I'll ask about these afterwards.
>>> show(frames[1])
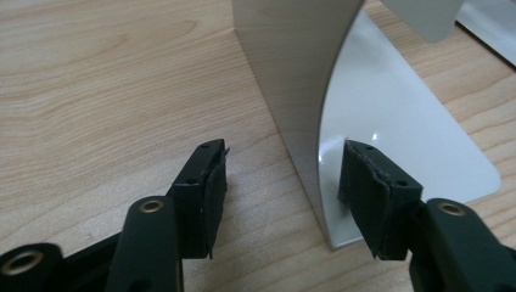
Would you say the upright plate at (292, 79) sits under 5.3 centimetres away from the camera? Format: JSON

{"answer": false}

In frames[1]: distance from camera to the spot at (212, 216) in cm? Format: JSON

{"answer_cm": 7.6}

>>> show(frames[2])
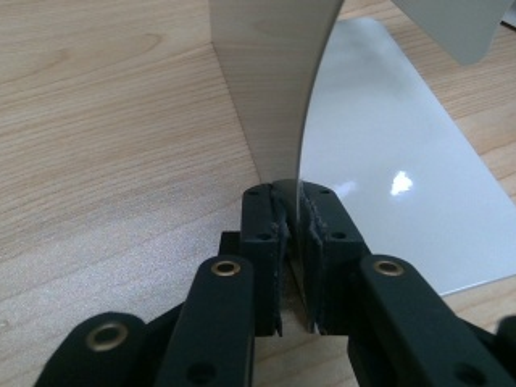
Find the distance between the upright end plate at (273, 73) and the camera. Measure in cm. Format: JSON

{"answer_cm": 8.3}

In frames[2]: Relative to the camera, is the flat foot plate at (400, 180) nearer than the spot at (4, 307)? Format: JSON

{"answer": false}

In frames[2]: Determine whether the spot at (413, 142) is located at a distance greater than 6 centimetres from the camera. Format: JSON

{"answer": true}

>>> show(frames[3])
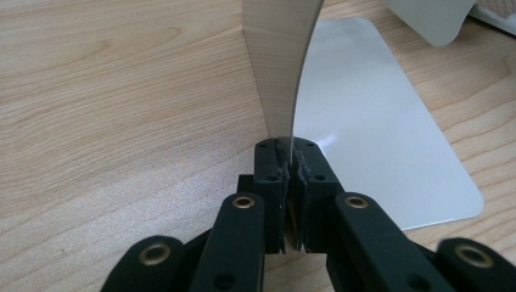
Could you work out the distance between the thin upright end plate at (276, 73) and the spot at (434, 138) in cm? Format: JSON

{"answer_cm": 9.2}

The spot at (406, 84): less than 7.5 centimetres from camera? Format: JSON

{"answer": false}

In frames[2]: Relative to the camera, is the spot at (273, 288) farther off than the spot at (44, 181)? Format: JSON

{"answer": false}

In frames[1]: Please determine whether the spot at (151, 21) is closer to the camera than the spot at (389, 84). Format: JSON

{"answer": false}

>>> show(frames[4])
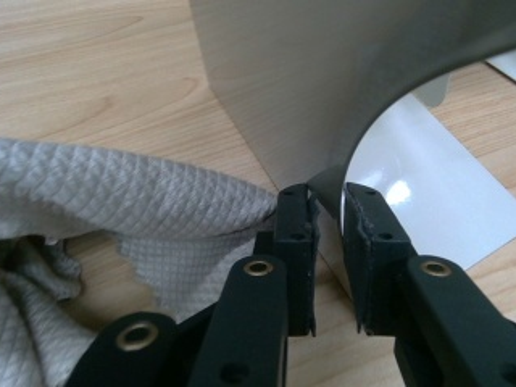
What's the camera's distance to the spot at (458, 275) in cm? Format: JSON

{"answer_cm": 6.4}

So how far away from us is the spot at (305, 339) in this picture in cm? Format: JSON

{"answer_cm": 11.7}

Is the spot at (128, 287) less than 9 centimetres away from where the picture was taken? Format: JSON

{"answer": false}

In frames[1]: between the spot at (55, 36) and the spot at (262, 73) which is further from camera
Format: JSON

{"answer": "spot at (55, 36)"}

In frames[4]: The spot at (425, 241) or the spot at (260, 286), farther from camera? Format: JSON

{"answer": "spot at (425, 241)"}

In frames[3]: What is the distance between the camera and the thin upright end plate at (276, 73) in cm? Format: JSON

{"answer_cm": 8.9}

